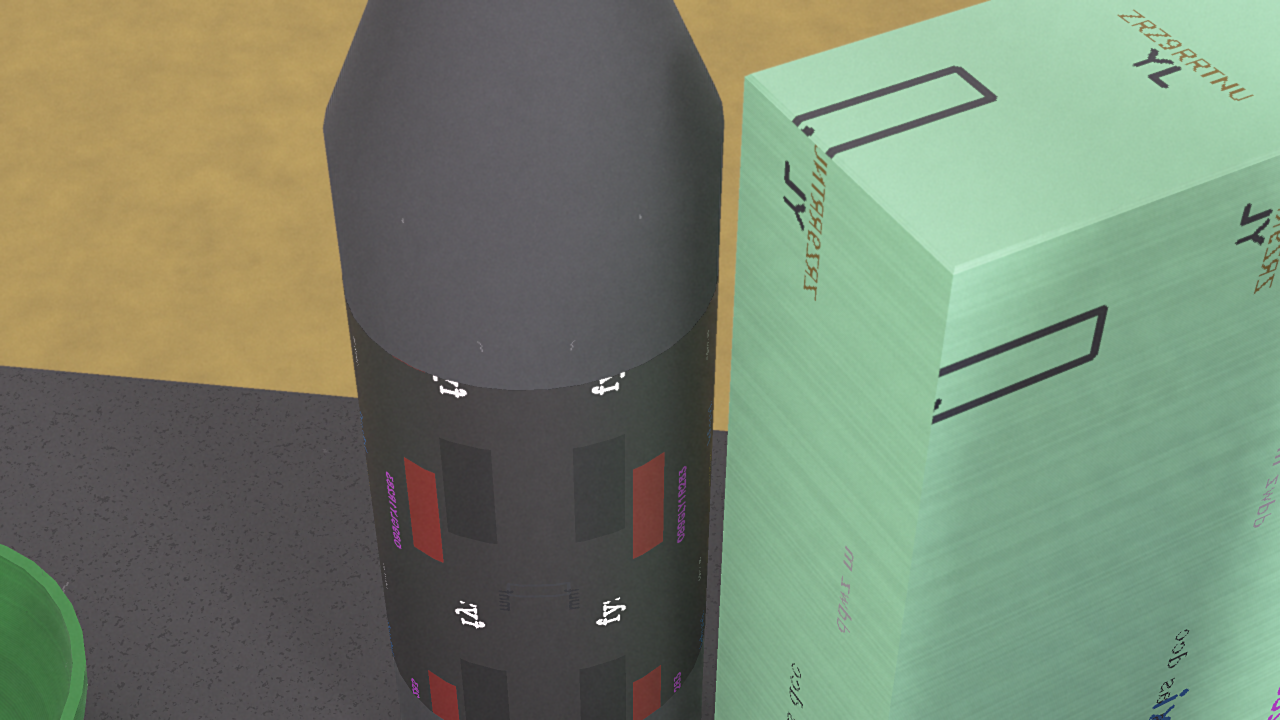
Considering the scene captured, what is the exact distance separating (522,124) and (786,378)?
0.07 metres

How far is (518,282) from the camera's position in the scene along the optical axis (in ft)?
1.10

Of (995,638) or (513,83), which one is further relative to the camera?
(995,638)

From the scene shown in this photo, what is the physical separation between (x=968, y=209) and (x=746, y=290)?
6.4 cm

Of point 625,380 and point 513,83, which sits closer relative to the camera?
point 513,83

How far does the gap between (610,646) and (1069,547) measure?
0.362 feet

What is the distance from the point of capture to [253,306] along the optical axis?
2.03m

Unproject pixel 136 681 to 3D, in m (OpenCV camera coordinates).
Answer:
(-0.131, 0.084, 0.491)

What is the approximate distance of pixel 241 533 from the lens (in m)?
0.53

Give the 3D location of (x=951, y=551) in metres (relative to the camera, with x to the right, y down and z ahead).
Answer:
(0.054, 0.033, 0.324)

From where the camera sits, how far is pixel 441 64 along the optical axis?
12.70 inches

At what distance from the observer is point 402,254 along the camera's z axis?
0.34 metres

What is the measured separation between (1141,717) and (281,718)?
0.705 ft

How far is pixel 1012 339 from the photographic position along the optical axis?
0.29m

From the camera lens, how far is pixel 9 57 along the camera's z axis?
239.0 centimetres

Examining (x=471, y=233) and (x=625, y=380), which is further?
(x=625, y=380)

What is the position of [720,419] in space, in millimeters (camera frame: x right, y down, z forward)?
(81, 60, 1898)

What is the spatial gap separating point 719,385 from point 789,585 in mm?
1566

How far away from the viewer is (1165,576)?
369 mm

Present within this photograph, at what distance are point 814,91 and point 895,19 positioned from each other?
2.21m

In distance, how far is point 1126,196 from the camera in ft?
0.95

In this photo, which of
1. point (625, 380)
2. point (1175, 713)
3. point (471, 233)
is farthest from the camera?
point (1175, 713)

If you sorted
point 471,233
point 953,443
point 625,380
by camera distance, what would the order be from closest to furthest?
point 953,443
point 471,233
point 625,380
